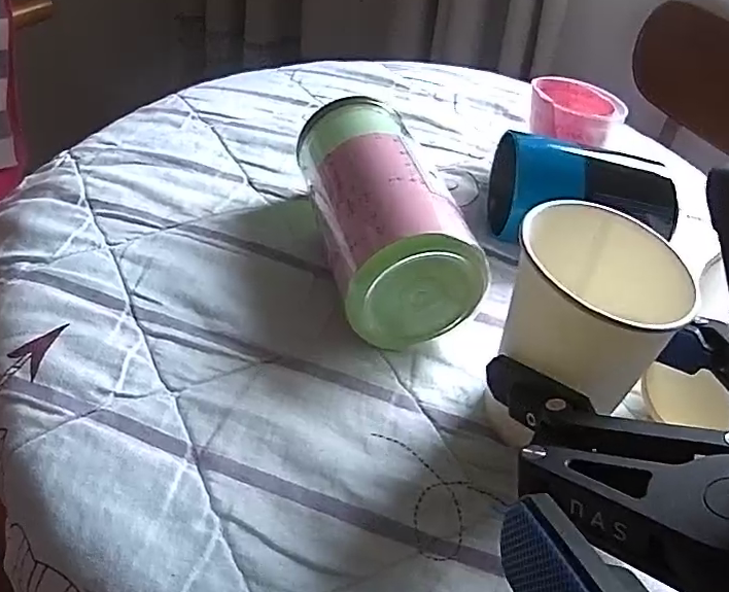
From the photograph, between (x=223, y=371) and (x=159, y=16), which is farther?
(x=159, y=16)

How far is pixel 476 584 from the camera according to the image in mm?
206

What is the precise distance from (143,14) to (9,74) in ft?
1.73

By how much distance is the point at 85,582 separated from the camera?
0.616 ft

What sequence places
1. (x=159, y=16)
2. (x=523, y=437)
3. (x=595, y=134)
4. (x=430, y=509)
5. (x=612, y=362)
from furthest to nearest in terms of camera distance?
1. (x=159, y=16)
2. (x=595, y=134)
3. (x=523, y=437)
4. (x=430, y=509)
5. (x=612, y=362)

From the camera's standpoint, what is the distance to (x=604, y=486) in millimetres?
157

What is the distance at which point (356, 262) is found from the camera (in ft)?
0.86

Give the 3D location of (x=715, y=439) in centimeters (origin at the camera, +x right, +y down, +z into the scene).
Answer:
(10.5, 4.0, 16.3)

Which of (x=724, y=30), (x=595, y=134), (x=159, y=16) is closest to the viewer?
(x=595, y=134)

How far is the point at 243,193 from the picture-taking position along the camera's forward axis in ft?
1.20

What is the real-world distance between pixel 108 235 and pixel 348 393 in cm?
15.9

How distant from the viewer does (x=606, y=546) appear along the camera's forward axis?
155 millimetres

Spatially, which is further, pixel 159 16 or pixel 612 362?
pixel 159 16

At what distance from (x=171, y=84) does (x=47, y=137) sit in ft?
1.15

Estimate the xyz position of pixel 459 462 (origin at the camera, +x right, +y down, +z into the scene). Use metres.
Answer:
(0.039, 0.065, 0.246)

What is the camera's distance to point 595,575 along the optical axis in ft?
0.28

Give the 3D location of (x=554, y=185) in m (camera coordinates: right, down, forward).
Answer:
(0.106, -0.060, 0.336)

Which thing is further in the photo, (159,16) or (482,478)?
(159,16)

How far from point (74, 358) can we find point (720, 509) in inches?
9.74

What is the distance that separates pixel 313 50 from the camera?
117.3 cm

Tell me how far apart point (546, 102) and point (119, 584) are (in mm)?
358

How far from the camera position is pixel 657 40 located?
2.601ft

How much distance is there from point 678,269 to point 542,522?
0.16 m
